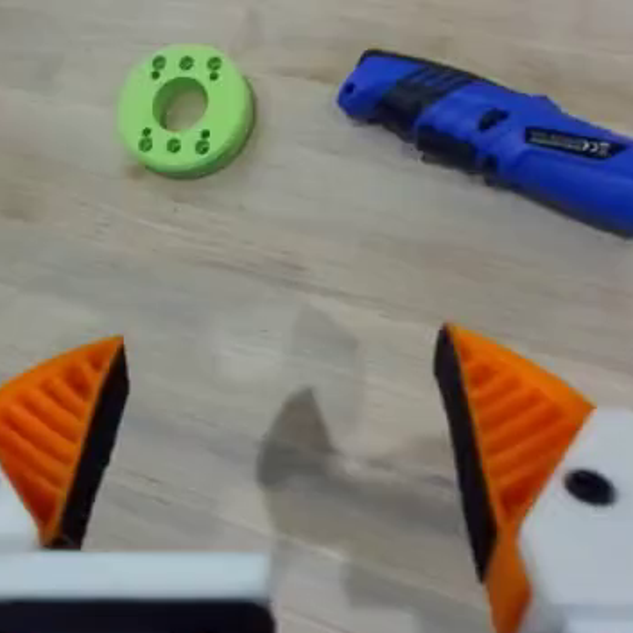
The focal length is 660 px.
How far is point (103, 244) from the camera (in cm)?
44.4
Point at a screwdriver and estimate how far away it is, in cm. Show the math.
Pixel: (519, 138)
Edge pixels: (522, 194), (559, 106)
Span in pixels = sqrt((559 - 522)^2 + (194 - 106)^2) = 95 px
True span: about 5.1 cm
Depth = focal length * true span / span in pixels = 660 * 5.1 / 95 = 35.4 cm
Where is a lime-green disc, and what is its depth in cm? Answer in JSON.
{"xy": [187, 110], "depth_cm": 44.4}
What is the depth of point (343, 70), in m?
0.430
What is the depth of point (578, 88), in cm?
39.7
